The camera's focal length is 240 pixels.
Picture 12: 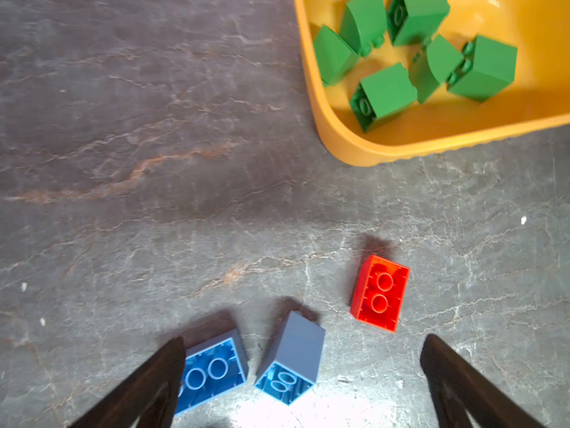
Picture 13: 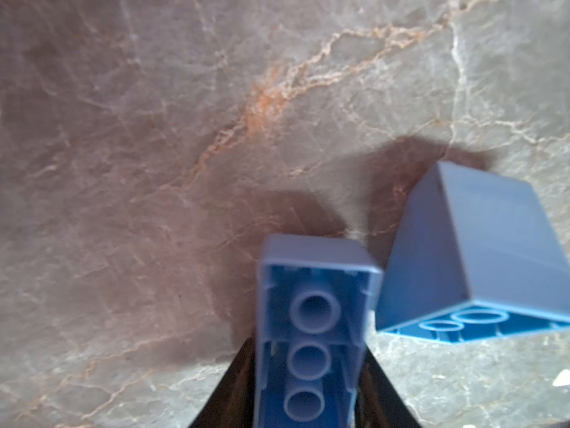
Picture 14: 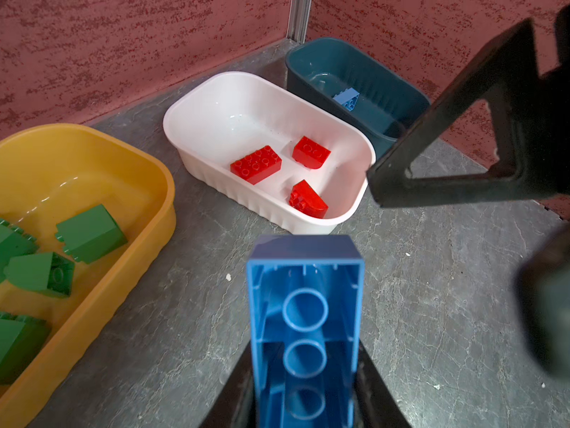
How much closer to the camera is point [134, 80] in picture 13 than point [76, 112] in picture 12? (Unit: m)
0.140 meters

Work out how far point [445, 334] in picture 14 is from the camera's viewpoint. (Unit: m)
0.269 meters

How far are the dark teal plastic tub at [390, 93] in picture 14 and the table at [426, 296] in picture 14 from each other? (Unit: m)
0.339 meters

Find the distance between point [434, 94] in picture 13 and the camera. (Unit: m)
0.074 meters

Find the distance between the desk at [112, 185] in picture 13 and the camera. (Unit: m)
0.085 meters

